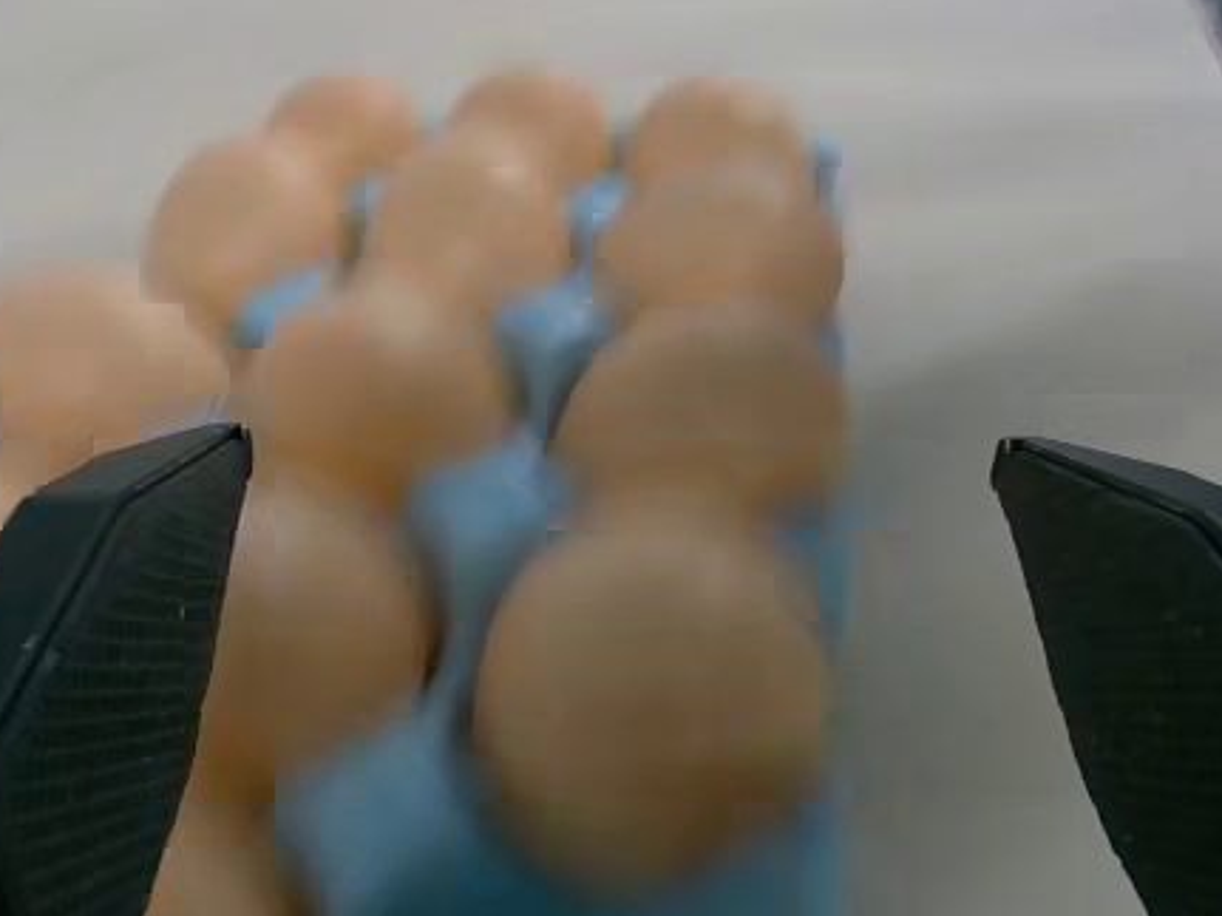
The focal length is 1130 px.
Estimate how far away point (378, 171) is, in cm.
24.4
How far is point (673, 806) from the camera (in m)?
0.111
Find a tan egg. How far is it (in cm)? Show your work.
Pixel: (650, 707)
Edge pixels: (474, 737), (823, 661)
Size in the image = sqrt((823 - 474)**2 + (737 - 661)**2) = 357 px
Physical size ~ 3.8 cm
Distance = focal length * physical size / size in the image = 1130 * 3.8 / 357 = 12.0 cm
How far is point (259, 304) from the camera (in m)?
0.205
